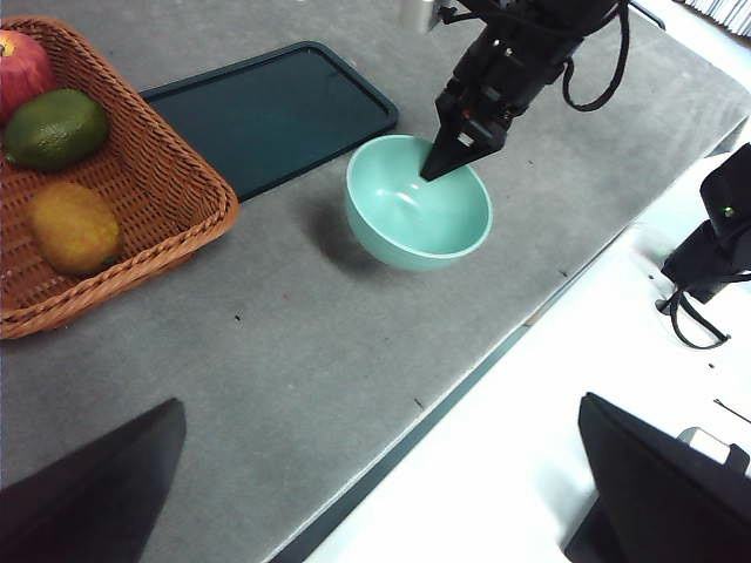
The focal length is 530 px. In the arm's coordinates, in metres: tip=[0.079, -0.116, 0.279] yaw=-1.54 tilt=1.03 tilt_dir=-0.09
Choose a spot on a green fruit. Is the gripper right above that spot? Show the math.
Green fruit: at (54, 128)
Where the gripper would land: below the picture
Error right in the picture ≈ -0.224 m
Error up in the picture ≈ 0.299 m
Picture right, in the arm's axes = (cos(yaw), sin(yaw)) = (cos(-1.54), sin(-1.54)) = (0.031, -1.000)
Picture up, in the arm's axes = (-sin(yaw), cos(yaw)) = (1.000, 0.031)
Move = error right × picture right + error up × picture up = -0.224 × (0.031, -1.000) + 0.299 × (1.000, 0.031) = (0.292, 0.233) m
Target = tip + move = (0.079, -0.116) + (0.292, 0.233) = (0.371, 0.117) m
Distance to move = √(0.292² + 0.233²) = 0.374 m
Lined up (within 0.02 m)? 0.374 ≥ 0.02, so no
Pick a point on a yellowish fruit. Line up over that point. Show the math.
Yellowish fruit: at (74, 225)
Where the gripper would land: below the picture
Error right in the picture ≈ -0.182 m
Error up in the picture ≈ 0.209 m
Picture right, in the arm's axes = (cos(yaw), sin(yaw)) = (cos(-1.54), sin(-1.54)) = (0.031, -1.000)
Picture up, in the arm's axes = (-sin(yaw), cos(yaw)) = (1.000, 0.031)
Move = error right × picture right + error up × picture up = -0.182 × (0.031, -1.000) + 0.209 × (1.000, 0.031) = (0.203, 0.188) m
Target = tip + move = (0.079, -0.116) + (0.203, 0.188) = (0.282, 0.072) m
Distance to move = √(0.203² + 0.188²) = 0.277 m
Lined up before the move (within 0.02 m)? 0.277 ≥ 0.02, so no
